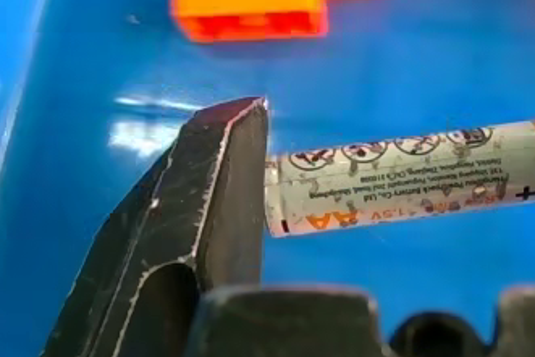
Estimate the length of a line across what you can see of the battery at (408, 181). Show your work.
Physical size ~ 1.3 cm
Edge pixels: (402, 139), (413, 216)
Apparent size = sqrt((413 - 402)**2 + (216 - 139)**2) = 78 px
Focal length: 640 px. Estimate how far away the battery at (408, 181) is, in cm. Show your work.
Distance = focal length * physical size / apparent size = 640 * 1.3 / 78 = 10.7 cm
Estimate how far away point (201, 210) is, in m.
0.070
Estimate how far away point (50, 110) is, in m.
0.141
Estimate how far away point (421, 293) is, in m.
0.126
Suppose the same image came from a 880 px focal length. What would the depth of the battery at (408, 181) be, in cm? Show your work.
Distance = focal length * physical size / apparent size = 880 * 1.3 / 78 = 14.7 cm
